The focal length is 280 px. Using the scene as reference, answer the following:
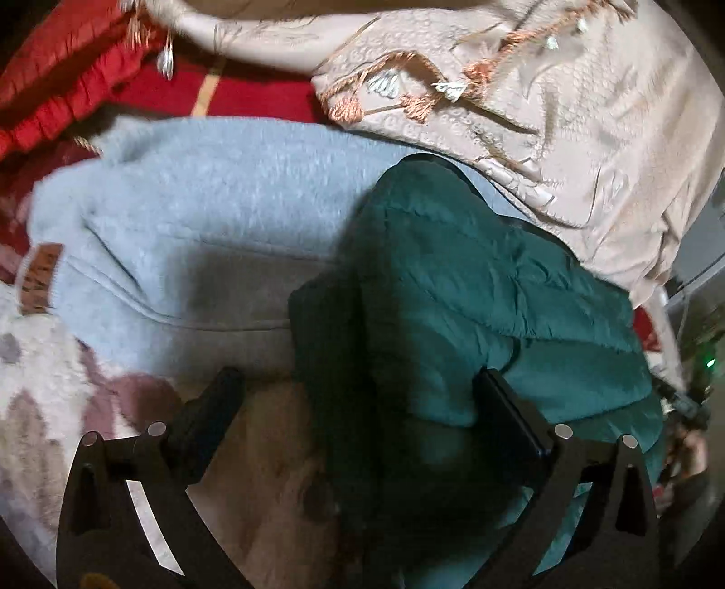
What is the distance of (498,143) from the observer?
0.22 metres

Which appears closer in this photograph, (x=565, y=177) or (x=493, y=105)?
(x=493, y=105)

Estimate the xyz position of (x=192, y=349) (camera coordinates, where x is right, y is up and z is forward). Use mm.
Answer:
(-75, -24, 109)

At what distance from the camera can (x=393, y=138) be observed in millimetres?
192

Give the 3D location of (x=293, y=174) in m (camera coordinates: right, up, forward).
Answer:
(-0.040, 0.073, 0.153)

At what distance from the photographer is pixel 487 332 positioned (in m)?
0.11

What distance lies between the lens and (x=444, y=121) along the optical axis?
201 millimetres

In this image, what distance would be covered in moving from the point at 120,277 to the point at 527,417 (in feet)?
0.56

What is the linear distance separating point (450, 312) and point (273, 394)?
0.08 meters

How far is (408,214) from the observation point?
0.13 meters

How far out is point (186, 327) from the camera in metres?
0.11

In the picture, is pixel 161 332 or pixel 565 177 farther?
pixel 565 177

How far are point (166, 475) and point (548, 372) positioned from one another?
0.15m

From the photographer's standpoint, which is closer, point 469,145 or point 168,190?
point 168,190

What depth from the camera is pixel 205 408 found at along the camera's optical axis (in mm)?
78

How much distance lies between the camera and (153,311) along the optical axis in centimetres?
10.0

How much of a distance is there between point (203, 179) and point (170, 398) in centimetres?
11.2

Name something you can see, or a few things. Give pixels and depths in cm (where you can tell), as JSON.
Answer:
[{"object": "dark green quilted puffer jacket", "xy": [476, 290], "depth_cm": 11.3}, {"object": "red ruffled cloth", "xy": [68, 91]}, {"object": "light blue fleece garment", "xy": [195, 213], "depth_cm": 11.9}]
